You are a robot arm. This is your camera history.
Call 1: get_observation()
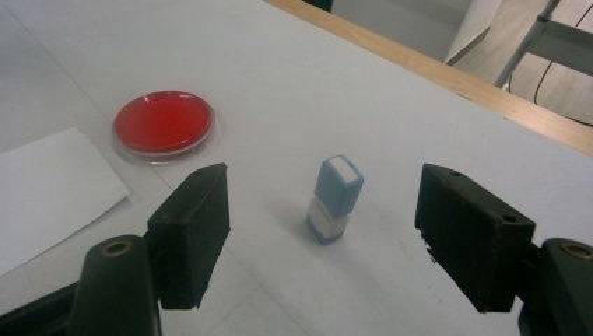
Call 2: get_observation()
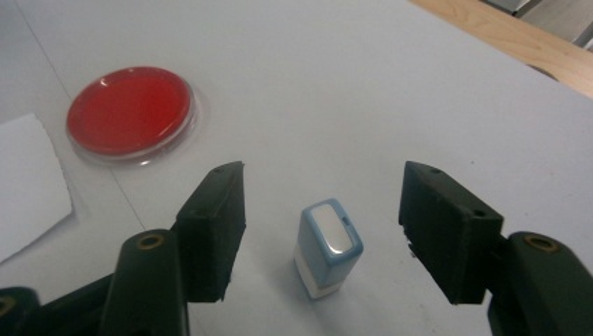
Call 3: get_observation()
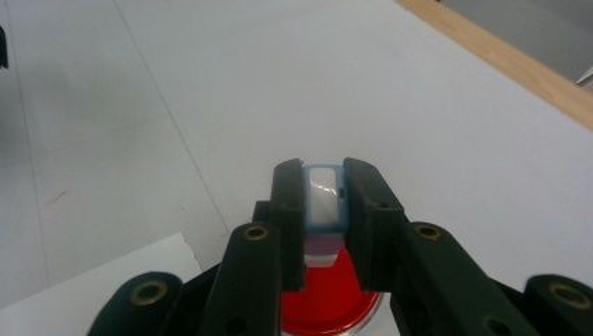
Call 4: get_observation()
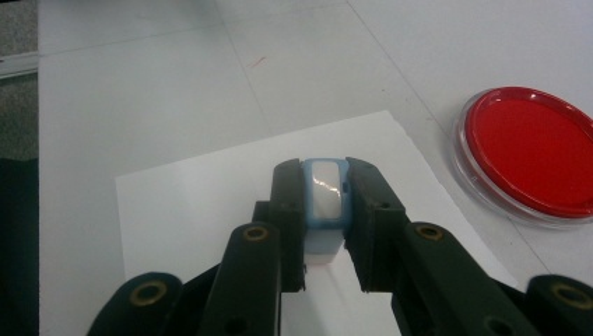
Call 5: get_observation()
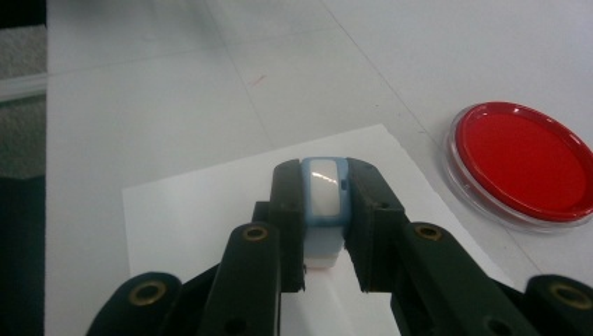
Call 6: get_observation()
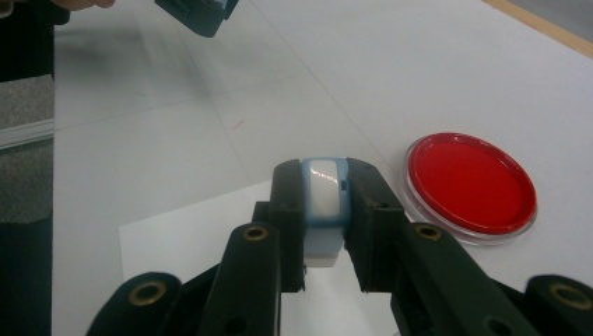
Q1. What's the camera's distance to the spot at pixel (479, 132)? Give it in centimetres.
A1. 23.7

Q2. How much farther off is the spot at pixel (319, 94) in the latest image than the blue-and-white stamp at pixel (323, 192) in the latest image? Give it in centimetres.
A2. 16.6

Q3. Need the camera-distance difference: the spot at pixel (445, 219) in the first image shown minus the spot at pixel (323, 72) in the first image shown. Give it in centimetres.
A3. -26.1

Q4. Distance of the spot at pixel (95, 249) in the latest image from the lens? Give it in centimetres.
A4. 15.7

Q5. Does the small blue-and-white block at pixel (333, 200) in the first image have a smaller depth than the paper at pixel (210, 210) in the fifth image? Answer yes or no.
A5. No.

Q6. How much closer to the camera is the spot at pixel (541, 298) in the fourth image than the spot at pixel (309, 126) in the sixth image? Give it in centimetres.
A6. 17.5

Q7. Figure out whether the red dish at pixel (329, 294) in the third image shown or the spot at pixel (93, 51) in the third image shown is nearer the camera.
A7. red dish at pixel (329, 294) in the third image shown

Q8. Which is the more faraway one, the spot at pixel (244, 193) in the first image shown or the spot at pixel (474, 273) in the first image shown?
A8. spot at pixel (244, 193) in the first image shown

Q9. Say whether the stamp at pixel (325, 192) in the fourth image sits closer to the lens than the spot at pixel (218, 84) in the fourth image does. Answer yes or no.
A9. Yes.

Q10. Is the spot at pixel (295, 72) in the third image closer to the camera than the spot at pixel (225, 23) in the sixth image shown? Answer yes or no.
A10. Yes.

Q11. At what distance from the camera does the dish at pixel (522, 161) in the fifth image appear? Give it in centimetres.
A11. 16.1

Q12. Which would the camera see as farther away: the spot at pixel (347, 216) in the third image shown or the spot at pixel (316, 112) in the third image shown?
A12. spot at pixel (316, 112) in the third image shown

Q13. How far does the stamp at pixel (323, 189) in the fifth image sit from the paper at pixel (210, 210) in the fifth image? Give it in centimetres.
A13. 7.9

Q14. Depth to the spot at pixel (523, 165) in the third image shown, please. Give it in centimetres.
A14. 22.8

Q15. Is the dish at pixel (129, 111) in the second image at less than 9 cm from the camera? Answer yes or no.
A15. No.

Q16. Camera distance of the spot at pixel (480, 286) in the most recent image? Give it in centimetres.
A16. 5.1

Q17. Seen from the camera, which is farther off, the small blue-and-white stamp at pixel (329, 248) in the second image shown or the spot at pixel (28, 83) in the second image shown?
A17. spot at pixel (28, 83) in the second image shown

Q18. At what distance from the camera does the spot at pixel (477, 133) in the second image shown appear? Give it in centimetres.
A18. 20.7

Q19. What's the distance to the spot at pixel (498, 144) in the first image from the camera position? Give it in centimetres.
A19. 28.7

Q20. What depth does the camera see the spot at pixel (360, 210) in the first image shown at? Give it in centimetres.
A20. 22.2

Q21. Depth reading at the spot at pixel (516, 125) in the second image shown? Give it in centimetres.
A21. 21.1

